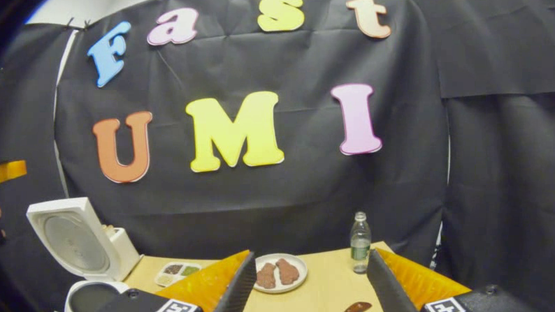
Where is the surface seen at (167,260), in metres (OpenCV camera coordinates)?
(-0.454, 0.450, 0.719)

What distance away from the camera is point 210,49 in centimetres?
78.9

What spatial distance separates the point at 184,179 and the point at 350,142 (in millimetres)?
655

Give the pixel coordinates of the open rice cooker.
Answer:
[81, 248]

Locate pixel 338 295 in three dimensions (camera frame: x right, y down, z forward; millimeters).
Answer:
(151, 428, 479)

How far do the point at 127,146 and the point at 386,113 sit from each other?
1.069 meters

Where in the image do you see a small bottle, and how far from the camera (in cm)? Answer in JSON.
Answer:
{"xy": [360, 243], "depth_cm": 55.2}

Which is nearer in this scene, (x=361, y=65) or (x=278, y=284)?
(x=278, y=284)

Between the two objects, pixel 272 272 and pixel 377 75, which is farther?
pixel 377 75

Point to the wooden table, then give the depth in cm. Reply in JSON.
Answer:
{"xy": [334, 295], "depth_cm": 48.4}

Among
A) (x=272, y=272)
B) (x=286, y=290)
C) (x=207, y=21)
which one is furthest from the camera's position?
(x=207, y=21)

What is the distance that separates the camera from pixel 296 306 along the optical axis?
46.3cm

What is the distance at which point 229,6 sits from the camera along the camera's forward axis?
77.5 centimetres

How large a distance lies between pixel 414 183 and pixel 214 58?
3.369 feet

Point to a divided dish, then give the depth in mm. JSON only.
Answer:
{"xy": [176, 271], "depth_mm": 638}

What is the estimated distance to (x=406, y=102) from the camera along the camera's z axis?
2.697 feet

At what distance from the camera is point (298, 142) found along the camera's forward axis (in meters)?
0.822

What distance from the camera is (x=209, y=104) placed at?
81.1 cm

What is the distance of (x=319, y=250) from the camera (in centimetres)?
84.0

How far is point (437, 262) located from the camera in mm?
835

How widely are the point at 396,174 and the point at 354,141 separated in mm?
251
